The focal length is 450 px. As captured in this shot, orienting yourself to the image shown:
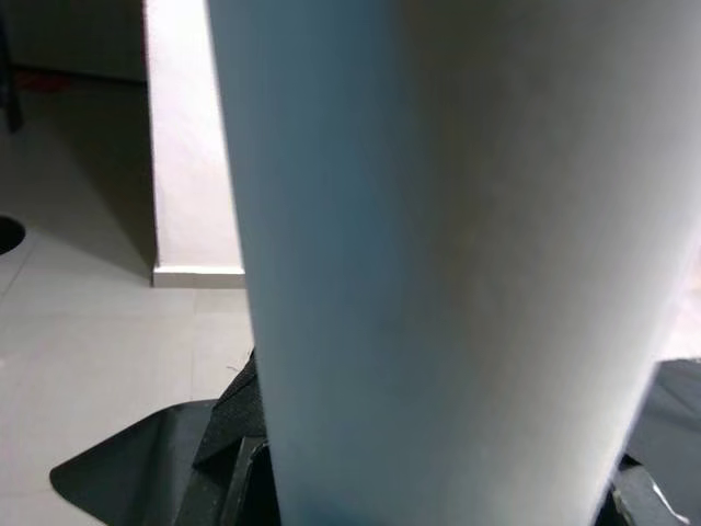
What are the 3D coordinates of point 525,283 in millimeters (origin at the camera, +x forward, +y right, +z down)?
(49, 19, 3)

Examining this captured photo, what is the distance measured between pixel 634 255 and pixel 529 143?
0.060 ft

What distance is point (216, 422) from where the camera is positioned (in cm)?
7.2

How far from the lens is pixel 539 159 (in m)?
0.046

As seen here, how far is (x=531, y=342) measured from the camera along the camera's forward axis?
0.167ft

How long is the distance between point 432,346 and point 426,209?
0.016 meters

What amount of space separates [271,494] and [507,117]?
0.201ft

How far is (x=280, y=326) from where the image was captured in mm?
58

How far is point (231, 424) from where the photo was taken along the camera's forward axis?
0.231ft

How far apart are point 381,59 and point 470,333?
0.031 metres

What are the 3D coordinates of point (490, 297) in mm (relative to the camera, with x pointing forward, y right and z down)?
(50, 15, 5)

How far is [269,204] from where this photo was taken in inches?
2.06

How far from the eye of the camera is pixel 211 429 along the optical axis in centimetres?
7.1

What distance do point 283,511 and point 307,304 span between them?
0.116ft

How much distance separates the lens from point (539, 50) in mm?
43

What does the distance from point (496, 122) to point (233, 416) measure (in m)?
0.059

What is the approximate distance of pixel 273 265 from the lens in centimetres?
5.5

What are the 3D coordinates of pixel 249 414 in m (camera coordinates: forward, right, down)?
(0.071, -0.017, 0.025)
